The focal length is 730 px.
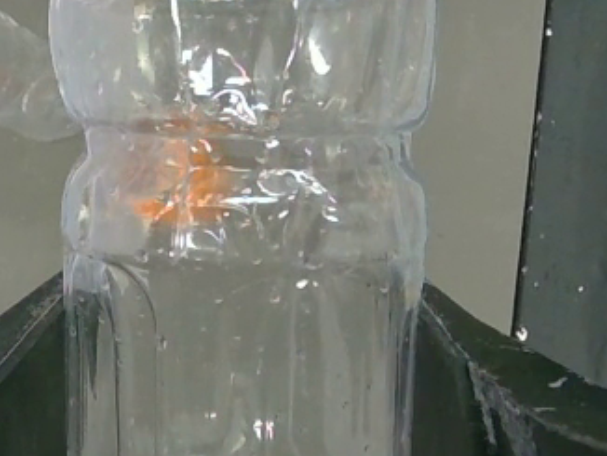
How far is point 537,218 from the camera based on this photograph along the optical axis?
0.455 metres

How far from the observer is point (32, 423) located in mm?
97

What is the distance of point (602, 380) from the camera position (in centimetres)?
44.3

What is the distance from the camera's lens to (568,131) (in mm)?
453

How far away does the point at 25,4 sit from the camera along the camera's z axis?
1.676 feet

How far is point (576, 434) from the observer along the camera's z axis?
70mm

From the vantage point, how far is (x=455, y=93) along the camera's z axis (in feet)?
1.530

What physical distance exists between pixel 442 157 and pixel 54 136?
261mm

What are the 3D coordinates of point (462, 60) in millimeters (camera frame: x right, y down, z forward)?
(100, -106, 467)

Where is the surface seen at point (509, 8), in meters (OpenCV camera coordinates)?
(0.129, -0.139, 0.464)

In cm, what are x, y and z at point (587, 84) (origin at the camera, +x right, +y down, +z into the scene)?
(17.1, -8.7, 45.3)

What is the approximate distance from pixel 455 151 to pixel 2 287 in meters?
0.324

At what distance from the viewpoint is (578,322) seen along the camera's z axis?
44.8 centimetres

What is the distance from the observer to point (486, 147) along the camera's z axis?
0.462 meters
